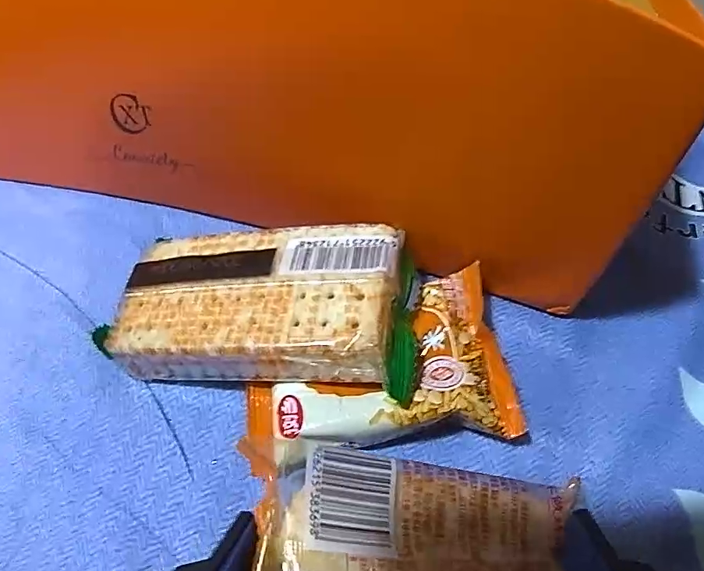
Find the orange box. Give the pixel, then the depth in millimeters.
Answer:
[334,79], 124 millimeters

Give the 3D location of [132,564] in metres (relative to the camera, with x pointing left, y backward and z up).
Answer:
(0.069, -0.114, -0.077)

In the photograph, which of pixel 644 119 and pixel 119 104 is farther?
pixel 119 104

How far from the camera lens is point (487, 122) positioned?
4.68 inches

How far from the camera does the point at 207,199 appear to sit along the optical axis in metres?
0.184

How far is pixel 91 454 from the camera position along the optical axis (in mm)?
134

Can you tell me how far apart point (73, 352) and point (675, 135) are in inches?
7.87

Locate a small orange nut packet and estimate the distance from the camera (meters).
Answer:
(453, 360), 0.139 meters

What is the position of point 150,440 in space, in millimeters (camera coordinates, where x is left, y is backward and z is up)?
(65, -137, -45)

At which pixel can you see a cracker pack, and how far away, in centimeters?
(256, 313), 13.4 centimeters

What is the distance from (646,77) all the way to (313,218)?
0.389 ft

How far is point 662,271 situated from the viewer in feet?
0.608

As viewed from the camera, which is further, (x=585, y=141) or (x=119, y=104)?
(x=119, y=104)

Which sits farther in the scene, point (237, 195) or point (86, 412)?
point (237, 195)

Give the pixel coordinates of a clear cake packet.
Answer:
(436, 562)

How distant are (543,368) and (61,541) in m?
0.172

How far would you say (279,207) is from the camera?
17.5cm

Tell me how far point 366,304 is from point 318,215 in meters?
0.054

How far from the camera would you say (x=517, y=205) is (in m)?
0.136

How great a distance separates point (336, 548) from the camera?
0.300 ft

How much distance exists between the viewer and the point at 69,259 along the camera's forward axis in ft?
0.597
